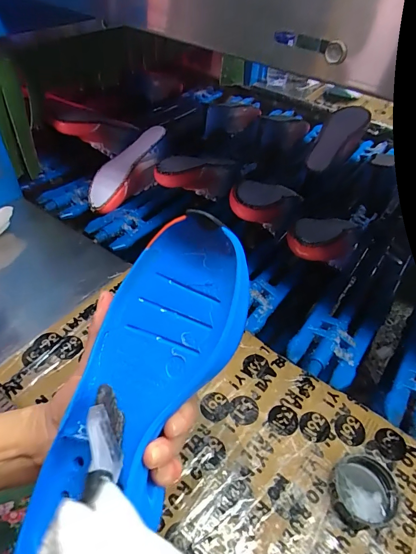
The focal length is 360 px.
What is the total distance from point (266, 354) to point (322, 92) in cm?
91.6

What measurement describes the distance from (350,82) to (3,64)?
21.87 inches

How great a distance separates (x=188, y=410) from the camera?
24.3cm

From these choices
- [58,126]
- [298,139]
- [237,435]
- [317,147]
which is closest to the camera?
[237,435]

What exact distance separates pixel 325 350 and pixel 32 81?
2.436ft

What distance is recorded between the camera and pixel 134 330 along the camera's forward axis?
0.871 ft

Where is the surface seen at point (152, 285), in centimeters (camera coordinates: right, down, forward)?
(-4.1, 0.6, 26.6)

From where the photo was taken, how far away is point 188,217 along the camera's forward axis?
0.246 m

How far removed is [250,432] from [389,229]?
505 mm

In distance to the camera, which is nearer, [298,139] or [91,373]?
[91,373]

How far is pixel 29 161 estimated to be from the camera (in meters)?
0.693

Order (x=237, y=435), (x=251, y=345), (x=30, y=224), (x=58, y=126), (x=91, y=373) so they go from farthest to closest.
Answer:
(x=58, y=126)
(x=30, y=224)
(x=251, y=345)
(x=237, y=435)
(x=91, y=373)

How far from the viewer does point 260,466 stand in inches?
14.74

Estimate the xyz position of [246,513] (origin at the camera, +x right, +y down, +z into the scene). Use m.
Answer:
(0.036, 0.225, 0.345)

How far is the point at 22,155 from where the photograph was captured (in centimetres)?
68.2

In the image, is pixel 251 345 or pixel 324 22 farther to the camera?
pixel 251 345

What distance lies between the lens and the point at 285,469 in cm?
37.4

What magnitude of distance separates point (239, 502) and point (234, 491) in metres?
0.010

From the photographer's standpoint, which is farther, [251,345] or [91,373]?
[251,345]

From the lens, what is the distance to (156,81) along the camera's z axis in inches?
40.30

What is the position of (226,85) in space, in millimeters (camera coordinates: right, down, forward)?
(57, -580, 1100)

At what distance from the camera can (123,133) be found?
0.814 metres

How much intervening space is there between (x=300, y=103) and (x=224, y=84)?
0.787 feet
